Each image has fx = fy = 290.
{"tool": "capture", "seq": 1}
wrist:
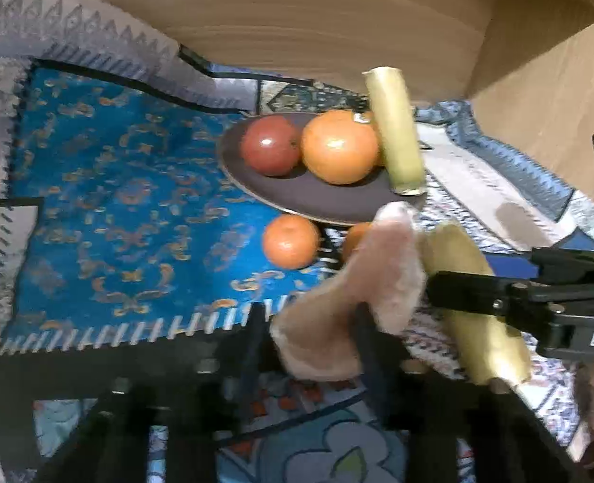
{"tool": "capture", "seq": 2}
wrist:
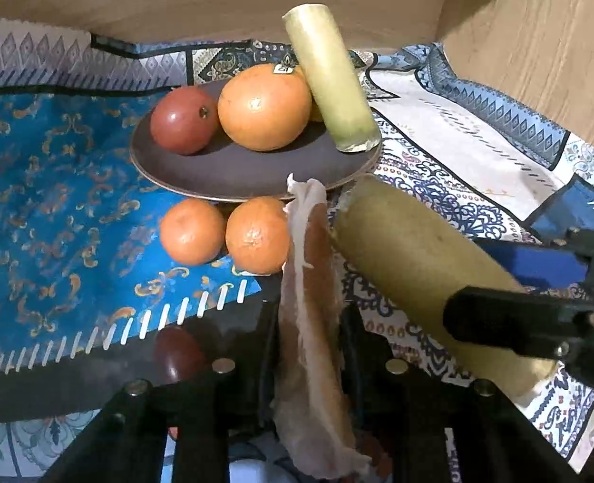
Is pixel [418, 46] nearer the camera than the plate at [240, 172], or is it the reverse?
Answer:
the plate at [240, 172]
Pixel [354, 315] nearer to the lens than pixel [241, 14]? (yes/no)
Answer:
yes
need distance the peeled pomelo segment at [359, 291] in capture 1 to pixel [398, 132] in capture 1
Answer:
6.1 inches
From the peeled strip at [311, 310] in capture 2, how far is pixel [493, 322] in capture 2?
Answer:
2.3 inches
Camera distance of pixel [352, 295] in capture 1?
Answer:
5.0 inches
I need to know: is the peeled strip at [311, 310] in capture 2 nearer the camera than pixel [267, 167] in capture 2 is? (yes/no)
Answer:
yes
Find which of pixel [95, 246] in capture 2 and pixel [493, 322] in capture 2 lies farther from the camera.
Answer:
pixel [95, 246] in capture 2
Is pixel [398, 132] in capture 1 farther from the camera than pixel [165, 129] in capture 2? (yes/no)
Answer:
yes
